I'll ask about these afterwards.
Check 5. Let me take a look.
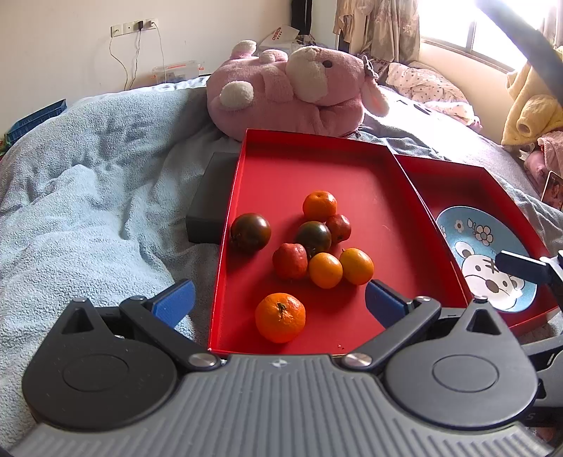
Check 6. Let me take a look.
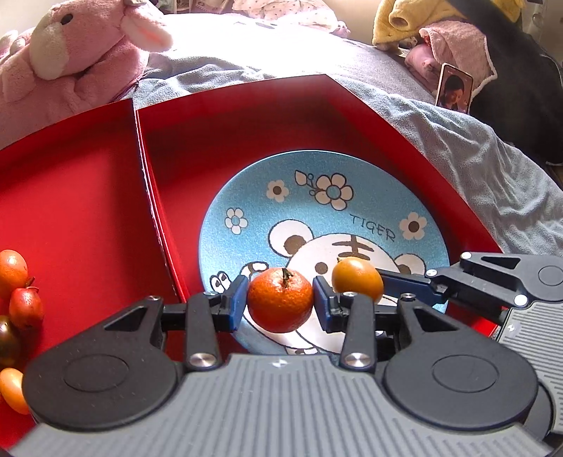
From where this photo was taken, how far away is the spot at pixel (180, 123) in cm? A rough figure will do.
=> From the look of it, the spot at pixel (180, 123) is 25 cm from the camera.
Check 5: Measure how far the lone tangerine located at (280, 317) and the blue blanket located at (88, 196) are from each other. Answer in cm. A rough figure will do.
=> The 3D distance between the lone tangerine located at (280, 317) and the blue blanket located at (88, 196) comes to 33 cm.
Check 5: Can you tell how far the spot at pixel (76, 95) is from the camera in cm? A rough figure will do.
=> Along the camera's viewing axis, the spot at pixel (76, 95) is 125 cm out.
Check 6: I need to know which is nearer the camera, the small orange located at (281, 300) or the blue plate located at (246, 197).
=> Between the small orange located at (281, 300) and the blue plate located at (246, 197), the one more in the foreground is the small orange.
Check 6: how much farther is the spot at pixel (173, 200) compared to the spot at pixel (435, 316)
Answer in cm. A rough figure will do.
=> Seen from the camera, the spot at pixel (173, 200) lies further off than the spot at pixel (435, 316) by about 14 cm.
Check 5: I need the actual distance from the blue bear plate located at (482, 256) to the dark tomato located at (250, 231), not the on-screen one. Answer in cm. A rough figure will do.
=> The Euclidean distance from the blue bear plate located at (482, 256) to the dark tomato located at (250, 231) measures 35 cm.
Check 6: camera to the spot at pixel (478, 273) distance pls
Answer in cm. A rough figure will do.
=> From where the picture was taken, the spot at pixel (478, 273) is about 12 cm away.
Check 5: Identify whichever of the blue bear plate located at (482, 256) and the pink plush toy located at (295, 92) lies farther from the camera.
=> From the camera's viewpoint, the farther of the blue bear plate located at (482, 256) and the pink plush toy located at (295, 92) is the pink plush toy.
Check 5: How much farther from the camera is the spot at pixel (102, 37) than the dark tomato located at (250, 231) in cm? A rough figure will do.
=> The spot at pixel (102, 37) is farther from the camera than the dark tomato located at (250, 231) by 90 cm.
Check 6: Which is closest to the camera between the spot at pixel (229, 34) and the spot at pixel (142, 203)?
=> Of the spot at pixel (229, 34) and the spot at pixel (142, 203), the lower depth value goes to the spot at pixel (142, 203).
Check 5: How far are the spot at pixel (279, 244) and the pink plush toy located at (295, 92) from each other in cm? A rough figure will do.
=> The 3D distance between the spot at pixel (279, 244) and the pink plush toy located at (295, 92) comes to 35 cm.
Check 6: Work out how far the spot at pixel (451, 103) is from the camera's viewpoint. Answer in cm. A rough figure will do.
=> The z-distance from the camera to the spot at pixel (451, 103) is 40 cm.
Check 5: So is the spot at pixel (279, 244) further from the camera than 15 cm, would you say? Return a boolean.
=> True
